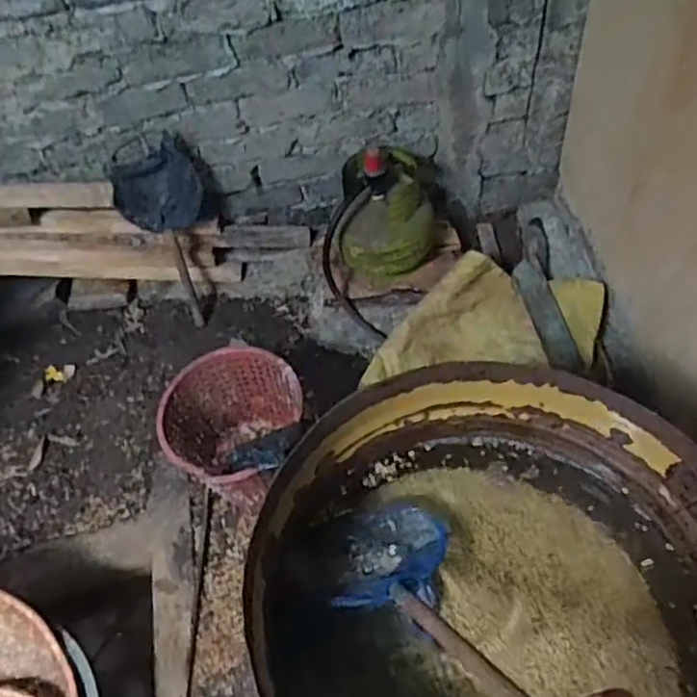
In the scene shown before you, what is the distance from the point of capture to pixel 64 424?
1622 millimetres

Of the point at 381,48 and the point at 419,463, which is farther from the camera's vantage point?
the point at 381,48

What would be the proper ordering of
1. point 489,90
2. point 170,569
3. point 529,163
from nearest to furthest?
point 170,569 < point 489,90 < point 529,163

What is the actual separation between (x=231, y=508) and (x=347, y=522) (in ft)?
1.759

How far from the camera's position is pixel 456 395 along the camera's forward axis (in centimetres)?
95.9

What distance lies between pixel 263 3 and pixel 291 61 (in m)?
0.140

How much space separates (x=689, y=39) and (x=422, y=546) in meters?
0.924

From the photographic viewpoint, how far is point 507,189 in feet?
5.912

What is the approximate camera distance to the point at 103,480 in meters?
1.523

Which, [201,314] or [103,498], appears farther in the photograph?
[201,314]

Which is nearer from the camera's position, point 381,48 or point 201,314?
point 381,48

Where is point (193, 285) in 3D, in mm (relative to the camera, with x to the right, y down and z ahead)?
(-415, -170, 1772)

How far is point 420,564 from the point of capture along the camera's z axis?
0.921 meters

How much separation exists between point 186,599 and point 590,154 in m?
1.335

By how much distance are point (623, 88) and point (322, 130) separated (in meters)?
0.679

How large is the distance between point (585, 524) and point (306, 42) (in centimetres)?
112.1

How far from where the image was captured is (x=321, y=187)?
1.732m

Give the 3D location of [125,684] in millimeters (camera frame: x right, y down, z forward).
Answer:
(-469, 705, 1385)

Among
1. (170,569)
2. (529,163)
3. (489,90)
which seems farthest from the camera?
(529,163)

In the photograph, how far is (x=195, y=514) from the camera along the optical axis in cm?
145.0

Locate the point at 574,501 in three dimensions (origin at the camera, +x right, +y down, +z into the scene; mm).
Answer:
(354, 239, 1033)

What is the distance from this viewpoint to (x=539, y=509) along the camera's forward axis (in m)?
1.039

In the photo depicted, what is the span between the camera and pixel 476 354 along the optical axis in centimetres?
162.7
